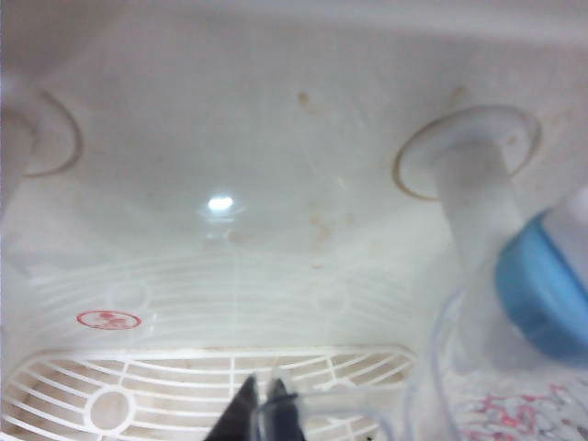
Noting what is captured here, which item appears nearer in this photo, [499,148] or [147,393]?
[499,148]

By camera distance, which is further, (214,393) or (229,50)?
(214,393)

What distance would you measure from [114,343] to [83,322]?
3.4cm

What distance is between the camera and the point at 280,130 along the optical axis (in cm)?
9.0

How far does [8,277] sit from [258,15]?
5.09 inches

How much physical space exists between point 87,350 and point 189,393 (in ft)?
0.192

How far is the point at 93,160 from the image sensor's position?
0.305 ft

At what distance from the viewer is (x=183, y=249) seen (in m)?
0.135

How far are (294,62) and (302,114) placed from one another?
0.013m

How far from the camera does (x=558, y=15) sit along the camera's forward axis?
0.241 feet

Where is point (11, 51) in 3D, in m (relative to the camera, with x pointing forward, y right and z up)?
(0.069, -0.048, 0.028)

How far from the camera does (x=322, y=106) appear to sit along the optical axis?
85 mm

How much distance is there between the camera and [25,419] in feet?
0.683

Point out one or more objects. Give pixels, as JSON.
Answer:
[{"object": "cold water outlet", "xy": [538, 295]}]

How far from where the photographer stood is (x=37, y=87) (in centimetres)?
7.5

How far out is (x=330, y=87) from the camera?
8.1cm

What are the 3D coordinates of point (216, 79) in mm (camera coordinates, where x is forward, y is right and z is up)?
(77, -16, 26)

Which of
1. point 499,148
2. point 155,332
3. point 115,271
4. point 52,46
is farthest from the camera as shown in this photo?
point 155,332
